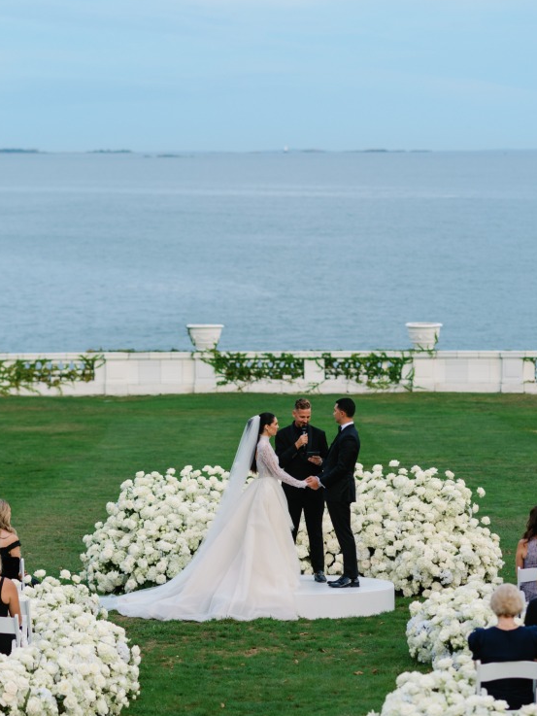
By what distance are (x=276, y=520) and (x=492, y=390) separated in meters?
21.7

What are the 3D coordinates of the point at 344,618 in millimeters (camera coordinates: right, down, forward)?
(773, 2651, 16984)

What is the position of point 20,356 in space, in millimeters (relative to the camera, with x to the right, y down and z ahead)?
(-5607, -34, 38215)

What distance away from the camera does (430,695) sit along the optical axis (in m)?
11.5

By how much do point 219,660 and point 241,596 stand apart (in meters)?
1.79

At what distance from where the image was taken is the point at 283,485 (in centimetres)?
1722

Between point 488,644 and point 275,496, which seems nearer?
point 488,644

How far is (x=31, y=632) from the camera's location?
47.6 ft

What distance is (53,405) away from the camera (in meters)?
36.2

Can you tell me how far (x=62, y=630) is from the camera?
43.9 ft

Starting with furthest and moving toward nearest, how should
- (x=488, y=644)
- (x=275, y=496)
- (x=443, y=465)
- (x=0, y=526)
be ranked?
(x=443, y=465)
(x=275, y=496)
(x=0, y=526)
(x=488, y=644)

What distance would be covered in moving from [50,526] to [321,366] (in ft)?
55.7

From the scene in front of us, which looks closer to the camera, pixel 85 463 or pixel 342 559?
pixel 342 559

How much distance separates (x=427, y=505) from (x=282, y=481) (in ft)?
7.65

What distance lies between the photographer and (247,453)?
54.2ft

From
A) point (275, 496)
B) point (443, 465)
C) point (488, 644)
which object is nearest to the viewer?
point (488, 644)

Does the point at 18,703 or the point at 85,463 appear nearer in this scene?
the point at 18,703

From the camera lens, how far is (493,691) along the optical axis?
11.6 m

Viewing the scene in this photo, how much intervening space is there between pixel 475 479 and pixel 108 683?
13.1 metres

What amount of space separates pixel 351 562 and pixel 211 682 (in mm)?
3396

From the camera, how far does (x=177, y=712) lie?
1329cm

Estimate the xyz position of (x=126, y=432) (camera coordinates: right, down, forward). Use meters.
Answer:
(-2.64, 1.40, 31.34)

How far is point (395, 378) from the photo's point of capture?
124 ft
